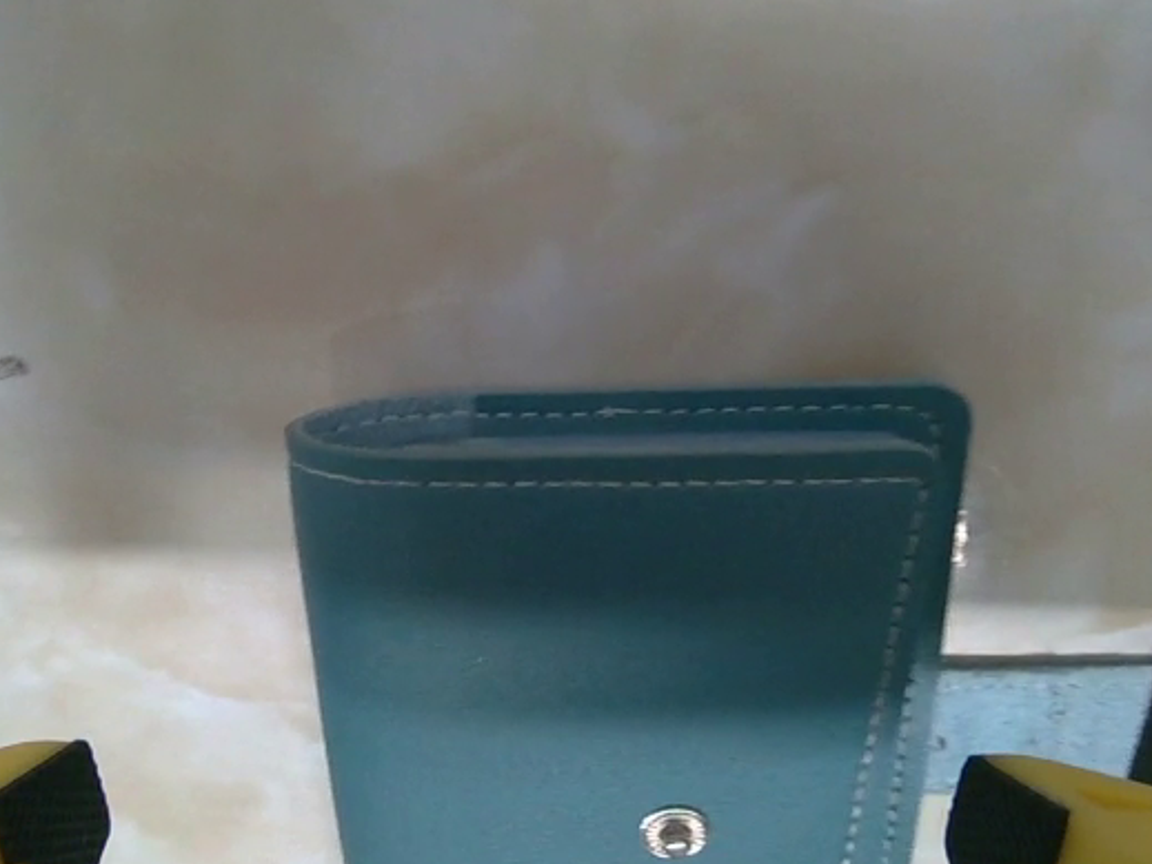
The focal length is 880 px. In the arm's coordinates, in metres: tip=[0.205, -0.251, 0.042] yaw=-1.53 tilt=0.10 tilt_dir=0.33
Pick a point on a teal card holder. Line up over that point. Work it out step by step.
Teal card holder: pixel (629, 627)
Where the gripper would land: (528, 720)
Gap right in the picture ≈ 0.012 m
Gap up in the picture ≈ 0.014 m
Picture right, in the arm's axes = (cos(yaw), sin(yaw)) = (cos(-1.53), sin(-1.53)) = (0.041, -0.999)
Picture up, in the arm's axes = (-sin(yaw), cos(yaw)) = (0.999, 0.041)
Move = gap right × picture right + gap up × picture up = 0.012 × (0.041, -0.999) + 0.014 × (0.999, 0.041) = (0.014, -0.011) m
New position = tip + move = (0.205, -0.251) + (0.014, -0.011) = (0.219, -0.262) m
Distance to move = √(0.014² + (-0.011)²) = 0.018 m
Lined up already (within 0.02 m)? 0.018 < 0.02, so yes
